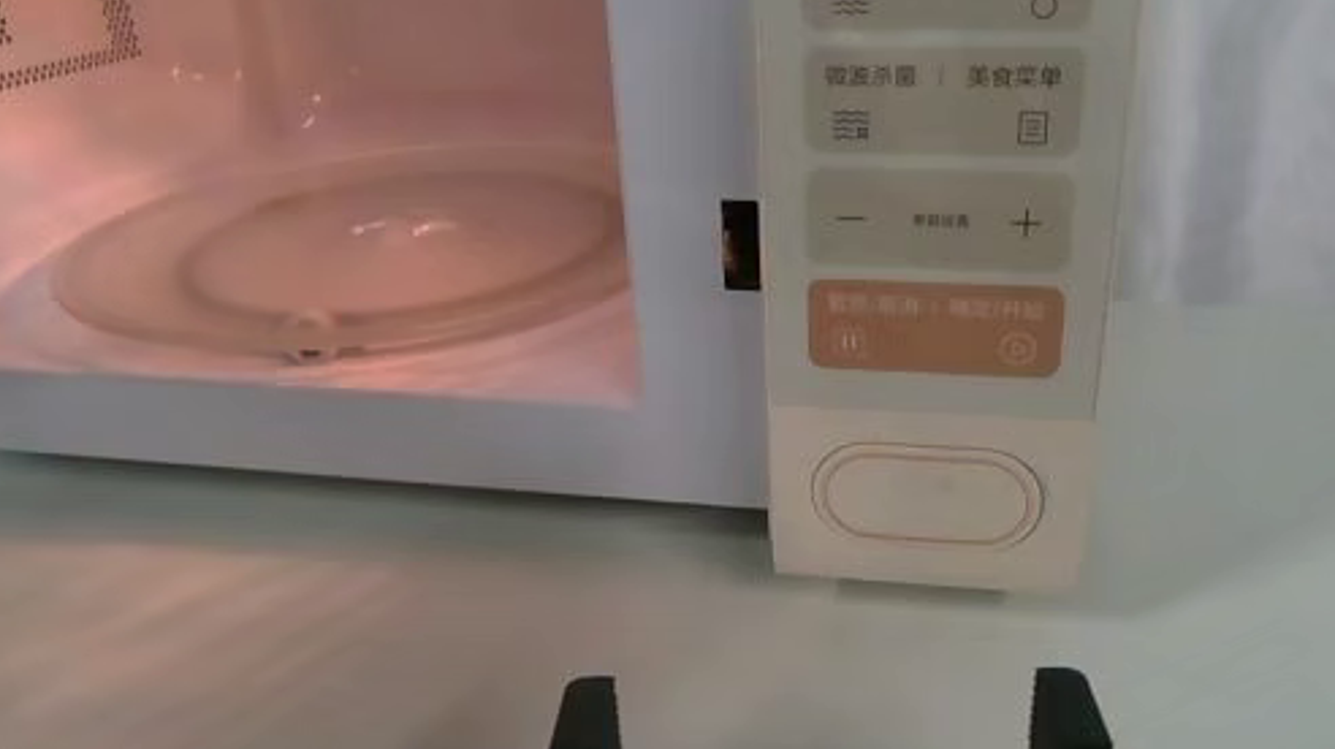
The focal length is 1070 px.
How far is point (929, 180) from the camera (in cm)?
23.4
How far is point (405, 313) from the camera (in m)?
0.361
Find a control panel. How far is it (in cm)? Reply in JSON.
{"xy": [929, 503], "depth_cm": 27.0}
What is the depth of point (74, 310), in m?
0.369
